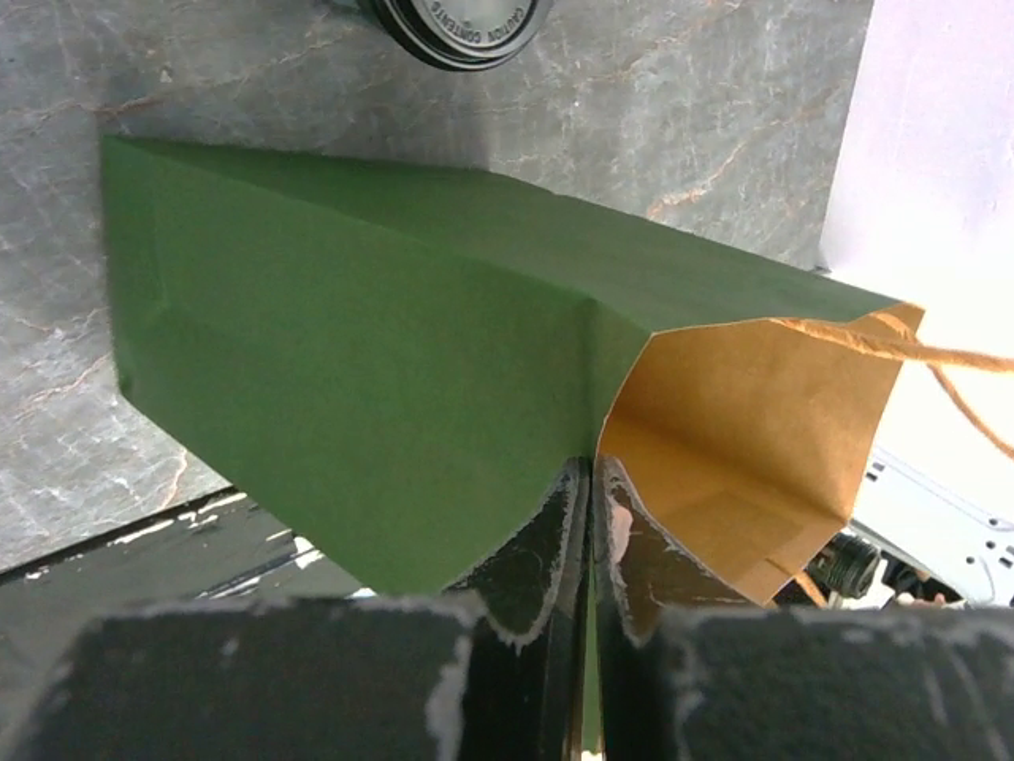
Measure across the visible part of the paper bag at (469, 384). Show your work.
Physical span ≈ 34.1 cm
Edges: (114, 352), (876, 422)
Span in pixels = sqrt((876 - 114)^2 + (422 - 352)^2) = 765 px
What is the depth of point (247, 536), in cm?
40.6
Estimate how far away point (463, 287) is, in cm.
16.2
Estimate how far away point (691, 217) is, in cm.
59.2
